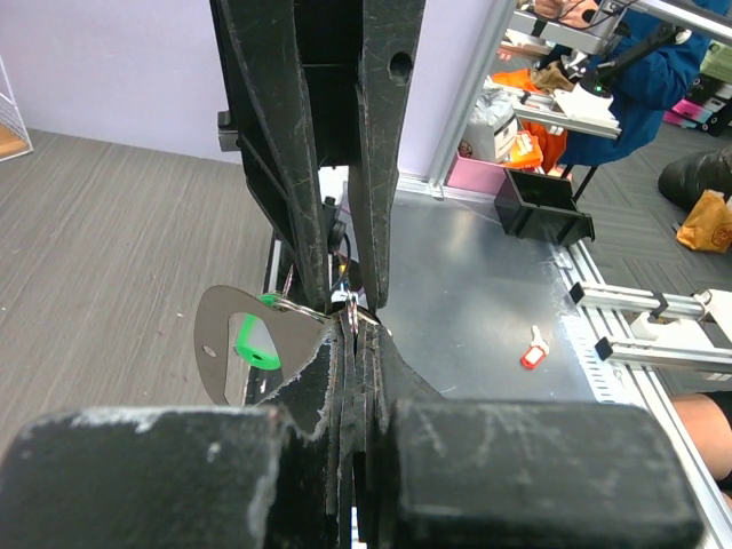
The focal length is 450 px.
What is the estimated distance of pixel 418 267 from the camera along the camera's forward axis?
725 millimetres

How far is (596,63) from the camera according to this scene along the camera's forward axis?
1.262 m

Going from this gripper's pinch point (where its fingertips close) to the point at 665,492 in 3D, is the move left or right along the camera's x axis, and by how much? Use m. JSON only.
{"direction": "right", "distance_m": 0.024}

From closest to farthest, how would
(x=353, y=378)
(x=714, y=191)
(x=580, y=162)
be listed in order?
(x=353, y=378) < (x=580, y=162) < (x=714, y=191)

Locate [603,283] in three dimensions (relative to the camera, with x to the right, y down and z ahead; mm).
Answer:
(429, 11, 810)

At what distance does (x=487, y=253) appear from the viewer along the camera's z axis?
790 millimetres

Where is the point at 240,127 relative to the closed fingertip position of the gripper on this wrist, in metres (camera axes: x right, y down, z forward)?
(-0.045, -0.076, 0.023)

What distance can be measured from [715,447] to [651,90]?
1.008m

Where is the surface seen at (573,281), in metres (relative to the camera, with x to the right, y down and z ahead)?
(0.365, 0.009, 0.790)

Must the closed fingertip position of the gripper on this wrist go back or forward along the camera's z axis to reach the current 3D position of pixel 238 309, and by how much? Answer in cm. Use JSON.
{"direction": "forward", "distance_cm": 3.8}

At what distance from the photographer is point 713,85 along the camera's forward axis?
3.847 meters

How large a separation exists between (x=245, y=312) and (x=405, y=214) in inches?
25.71

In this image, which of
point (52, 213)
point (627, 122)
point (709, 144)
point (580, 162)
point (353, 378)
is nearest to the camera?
point (353, 378)

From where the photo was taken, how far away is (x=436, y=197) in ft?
2.864

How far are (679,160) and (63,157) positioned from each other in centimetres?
352.9

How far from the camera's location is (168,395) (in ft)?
1.608

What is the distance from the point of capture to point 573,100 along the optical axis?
1.272 meters

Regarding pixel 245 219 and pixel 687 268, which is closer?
pixel 245 219

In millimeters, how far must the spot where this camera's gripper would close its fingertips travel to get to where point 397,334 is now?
477

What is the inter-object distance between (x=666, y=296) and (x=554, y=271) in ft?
0.650

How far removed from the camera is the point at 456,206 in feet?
2.855

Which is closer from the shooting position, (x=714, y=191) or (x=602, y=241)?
(x=602, y=241)

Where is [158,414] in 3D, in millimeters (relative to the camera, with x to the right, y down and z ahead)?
(-16, 11, 34)

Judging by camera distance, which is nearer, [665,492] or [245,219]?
[665,492]

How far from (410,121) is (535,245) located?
0.327 meters

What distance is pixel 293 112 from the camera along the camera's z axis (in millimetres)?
139

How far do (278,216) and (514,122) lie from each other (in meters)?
0.793
